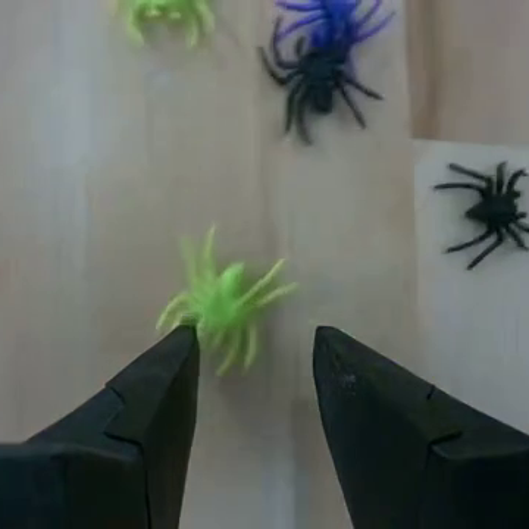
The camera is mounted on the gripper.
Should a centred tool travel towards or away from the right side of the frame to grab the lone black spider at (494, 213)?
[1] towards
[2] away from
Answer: [1] towards
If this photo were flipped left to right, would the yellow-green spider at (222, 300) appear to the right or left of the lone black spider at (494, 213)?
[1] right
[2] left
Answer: [1] right
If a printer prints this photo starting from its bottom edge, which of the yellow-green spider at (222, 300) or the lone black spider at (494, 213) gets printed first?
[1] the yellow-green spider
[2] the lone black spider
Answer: [1] the yellow-green spider
